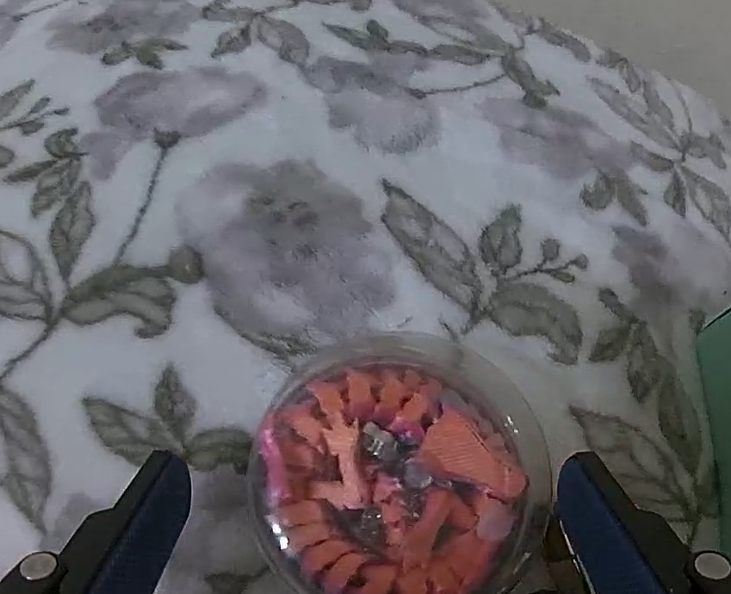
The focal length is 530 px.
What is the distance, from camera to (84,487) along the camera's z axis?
11.6 centimetres

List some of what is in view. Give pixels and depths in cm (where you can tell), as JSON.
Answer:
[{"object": "clear round dome container", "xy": [398, 483]}, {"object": "flowered blanket", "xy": [114, 206], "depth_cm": 15.8}]

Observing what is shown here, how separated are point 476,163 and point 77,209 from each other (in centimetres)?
14.4

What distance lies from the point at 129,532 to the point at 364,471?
0.165 ft

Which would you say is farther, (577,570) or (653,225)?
(653,225)

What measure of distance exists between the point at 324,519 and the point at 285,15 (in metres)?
0.22

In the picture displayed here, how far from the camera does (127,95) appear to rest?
0.602ft

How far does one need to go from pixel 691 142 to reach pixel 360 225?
20.6 cm

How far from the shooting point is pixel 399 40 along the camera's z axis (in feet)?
0.75

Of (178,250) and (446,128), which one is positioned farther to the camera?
(446,128)

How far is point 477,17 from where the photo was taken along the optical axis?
0.25m

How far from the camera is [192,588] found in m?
0.11

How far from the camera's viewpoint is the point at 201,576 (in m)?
0.11

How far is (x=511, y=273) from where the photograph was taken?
17.2cm

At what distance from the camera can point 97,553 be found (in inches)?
2.85

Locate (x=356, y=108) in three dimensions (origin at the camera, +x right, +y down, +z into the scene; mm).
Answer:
(-4, -73, 197)

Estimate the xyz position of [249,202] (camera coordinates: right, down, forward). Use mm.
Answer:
(-38, -31, 167)

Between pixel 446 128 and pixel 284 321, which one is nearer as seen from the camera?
pixel 284 321
